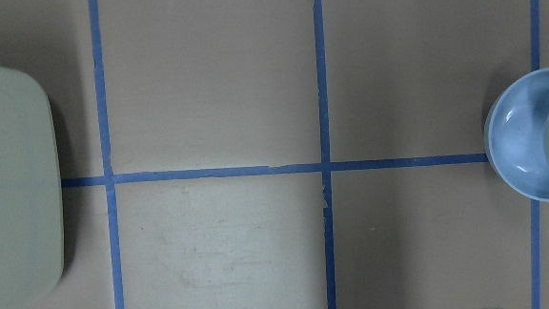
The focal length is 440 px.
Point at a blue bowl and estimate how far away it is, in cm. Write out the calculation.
Location: (518, 116)
Edge pixels: (524, 195), (536, 70)
Span in the image = sqrt((536 - 524)^2 + (195 - 70)^2) = 126 px
True span ≈ 12.7 cm
Distance = focal length * true span / span in the image = 440 * 12.7 / 126 = 44.3 cm
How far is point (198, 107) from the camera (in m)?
0.487
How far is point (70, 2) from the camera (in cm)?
47.3
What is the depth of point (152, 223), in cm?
49.6
